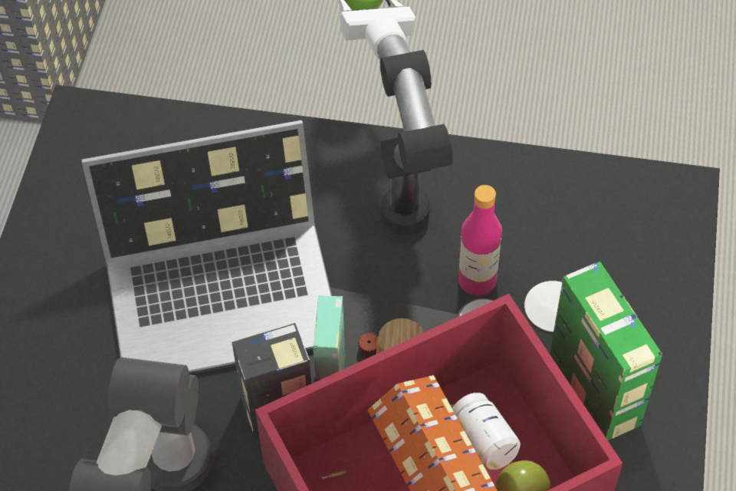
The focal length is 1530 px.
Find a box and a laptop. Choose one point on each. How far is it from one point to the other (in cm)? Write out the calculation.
Box: at (329, 337), depth ≈ 214.9 cm
Laptop: at (208, 243), depth ≈ 243.0 cm
Difference in the image plane ≈ 23.8 cm
Depth difference = 243.0 − 214.9 = 28.1 cm
Total distance = √(difference in the image plane² + depth difference²) = √(23.8² + 28.1²) = 36.8 cm
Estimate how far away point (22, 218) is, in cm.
247.7
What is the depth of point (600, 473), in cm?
203.0
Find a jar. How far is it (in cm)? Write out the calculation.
Position in the image: (487, 431)
Opposite edges: (468, 394), (507, 464)
Apparent span = √((507 − 468)² + (464 − 394)²) = 80 px
Real span ≈ 11.0 cm
Distance from the camera = focal length × real span ÷ apparent span = 1530 × 11.0 ÷ 80 = 210.4 cm
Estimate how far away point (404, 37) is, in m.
2.333
